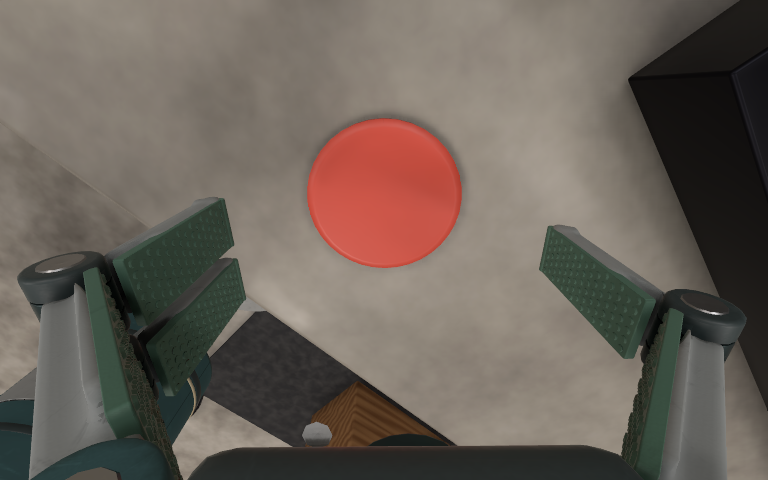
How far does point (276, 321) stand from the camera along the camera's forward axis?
1.464 meters

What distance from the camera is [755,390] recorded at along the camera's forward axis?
0.320 meters

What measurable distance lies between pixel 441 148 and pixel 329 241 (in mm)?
106

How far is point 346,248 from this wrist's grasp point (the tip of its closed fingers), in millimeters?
81

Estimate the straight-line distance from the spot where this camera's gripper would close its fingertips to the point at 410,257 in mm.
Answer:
80

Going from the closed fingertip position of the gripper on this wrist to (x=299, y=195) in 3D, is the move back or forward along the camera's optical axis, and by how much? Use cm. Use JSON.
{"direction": "forward", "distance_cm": 6.5}

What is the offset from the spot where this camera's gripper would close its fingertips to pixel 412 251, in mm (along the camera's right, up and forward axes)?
(19, -4, 75)

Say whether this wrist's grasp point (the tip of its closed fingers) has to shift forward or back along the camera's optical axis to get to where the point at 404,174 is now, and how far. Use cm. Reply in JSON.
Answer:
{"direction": "forward", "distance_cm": 5.0}

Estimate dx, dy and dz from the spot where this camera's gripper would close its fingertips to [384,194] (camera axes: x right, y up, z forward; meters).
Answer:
(-0.002, 0.038, 0.056)

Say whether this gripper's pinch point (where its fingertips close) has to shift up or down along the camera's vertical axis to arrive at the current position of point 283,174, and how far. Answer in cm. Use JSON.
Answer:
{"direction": "up", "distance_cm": 5.2}

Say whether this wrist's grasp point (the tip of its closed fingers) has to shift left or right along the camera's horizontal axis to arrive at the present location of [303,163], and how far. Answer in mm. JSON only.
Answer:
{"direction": "left", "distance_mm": 60}

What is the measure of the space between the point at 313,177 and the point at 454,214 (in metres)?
0.104

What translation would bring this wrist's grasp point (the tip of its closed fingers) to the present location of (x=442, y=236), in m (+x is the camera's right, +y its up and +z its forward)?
(0.041, 0.008, 0.070)

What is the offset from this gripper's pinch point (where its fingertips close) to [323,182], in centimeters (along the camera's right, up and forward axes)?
(-4.5, 4.6, 5.3)

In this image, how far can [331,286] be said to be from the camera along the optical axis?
0.273 m

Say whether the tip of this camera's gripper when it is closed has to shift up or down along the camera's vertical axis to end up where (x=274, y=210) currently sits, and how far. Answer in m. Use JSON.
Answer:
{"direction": "up", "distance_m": 0.027}

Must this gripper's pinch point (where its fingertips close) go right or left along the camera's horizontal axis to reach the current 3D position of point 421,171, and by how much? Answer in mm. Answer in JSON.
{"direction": "right", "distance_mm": 23}

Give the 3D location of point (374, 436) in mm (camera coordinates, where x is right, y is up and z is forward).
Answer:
(-42, -866, 1438)

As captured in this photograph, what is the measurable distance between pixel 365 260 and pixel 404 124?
0.104m

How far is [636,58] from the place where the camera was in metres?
0.203
